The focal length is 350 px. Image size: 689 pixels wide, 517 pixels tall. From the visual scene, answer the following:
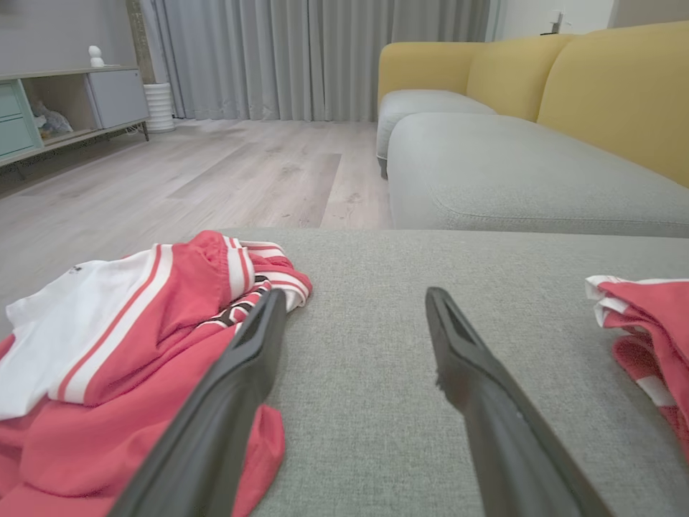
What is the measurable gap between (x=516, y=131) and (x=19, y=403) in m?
1.21

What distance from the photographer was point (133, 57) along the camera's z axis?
2.87 metres

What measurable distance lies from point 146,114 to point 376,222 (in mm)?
2217

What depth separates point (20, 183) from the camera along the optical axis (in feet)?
5.92

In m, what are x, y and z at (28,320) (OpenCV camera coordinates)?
(-0.220, 0.043, 0.241)

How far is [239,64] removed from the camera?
11.180 feet

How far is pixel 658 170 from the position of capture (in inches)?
31.81

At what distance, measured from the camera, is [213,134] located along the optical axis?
2.90 meters

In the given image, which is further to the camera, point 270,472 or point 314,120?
point 314,120

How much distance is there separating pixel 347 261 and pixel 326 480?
0.699 ft

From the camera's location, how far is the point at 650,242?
15.03 inches

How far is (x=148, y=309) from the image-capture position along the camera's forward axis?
0.21 metres

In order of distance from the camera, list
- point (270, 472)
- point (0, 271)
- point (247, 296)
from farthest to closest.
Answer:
point (0, 271) → point (247, 296) → point (270, 472)

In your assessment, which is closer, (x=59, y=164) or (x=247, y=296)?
(x=247, y=296)

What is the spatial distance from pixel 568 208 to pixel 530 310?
0.40m

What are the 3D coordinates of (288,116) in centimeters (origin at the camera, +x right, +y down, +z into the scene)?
(-55.8, -143.2, 361.1)

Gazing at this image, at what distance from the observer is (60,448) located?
158 millimetres

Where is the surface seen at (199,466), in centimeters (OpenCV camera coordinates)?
(-2.4, 3.4, 5.6)

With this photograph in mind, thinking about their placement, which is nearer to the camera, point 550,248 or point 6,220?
point 550,248

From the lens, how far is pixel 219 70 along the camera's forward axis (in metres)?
3.44

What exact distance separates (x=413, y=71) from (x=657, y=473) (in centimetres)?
297.4

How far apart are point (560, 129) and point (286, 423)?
4.884ft

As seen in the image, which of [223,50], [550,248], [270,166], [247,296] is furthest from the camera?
[223,50]
